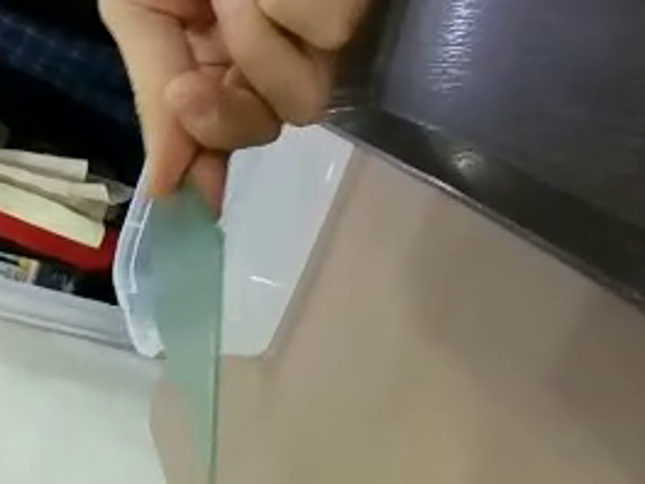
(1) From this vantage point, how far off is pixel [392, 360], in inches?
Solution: 21.2 inches
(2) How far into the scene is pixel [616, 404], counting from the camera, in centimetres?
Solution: 36.5 centimetres
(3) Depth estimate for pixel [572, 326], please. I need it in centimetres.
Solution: 40.4 centimetres
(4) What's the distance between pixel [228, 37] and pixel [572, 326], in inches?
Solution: 8.5 inches
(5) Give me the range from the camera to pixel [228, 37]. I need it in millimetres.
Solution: 289 millimetres
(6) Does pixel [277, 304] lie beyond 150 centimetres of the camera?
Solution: no
